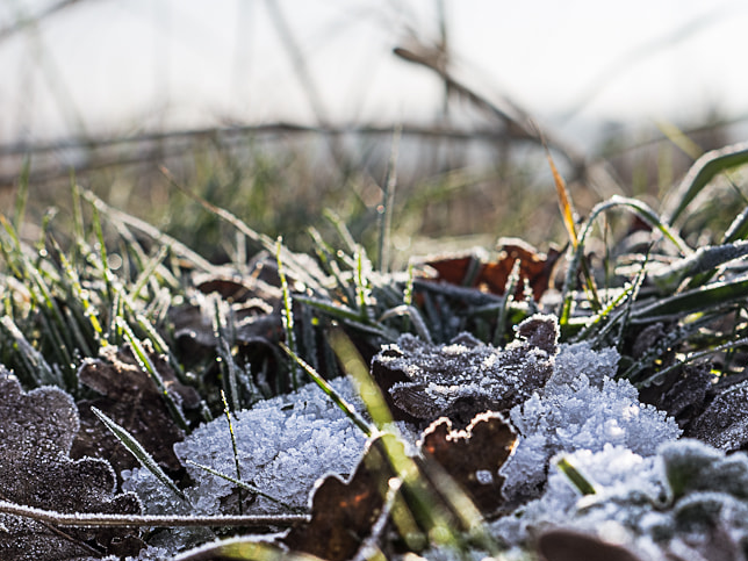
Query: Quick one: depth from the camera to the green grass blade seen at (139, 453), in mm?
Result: 266 mm.
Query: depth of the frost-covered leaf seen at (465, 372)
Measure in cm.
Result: 27.7 cm.
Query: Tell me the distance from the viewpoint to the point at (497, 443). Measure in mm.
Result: 237 mm.
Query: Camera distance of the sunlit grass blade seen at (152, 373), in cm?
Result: 30.0 cm.
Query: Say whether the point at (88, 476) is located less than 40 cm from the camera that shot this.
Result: Yep.
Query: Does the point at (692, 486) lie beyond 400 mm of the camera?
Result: Nope.
